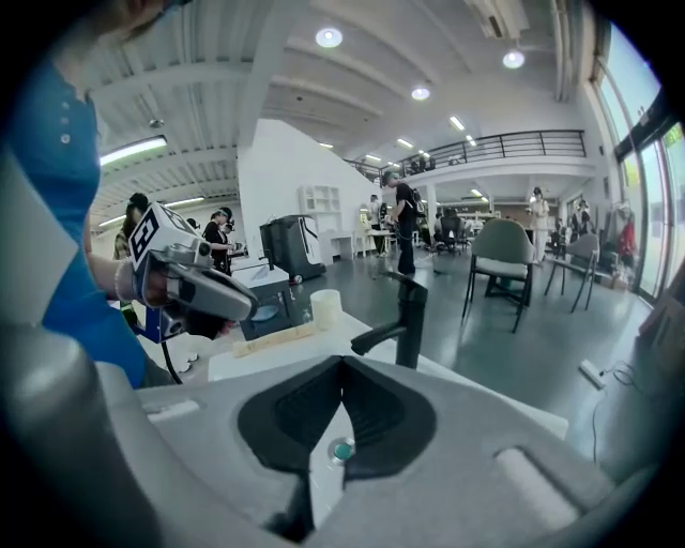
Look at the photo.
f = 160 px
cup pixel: 328,311
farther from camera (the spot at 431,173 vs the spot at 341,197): the spot at 431,173
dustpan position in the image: no dustpan in view
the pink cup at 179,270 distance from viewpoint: no pink cup in this image
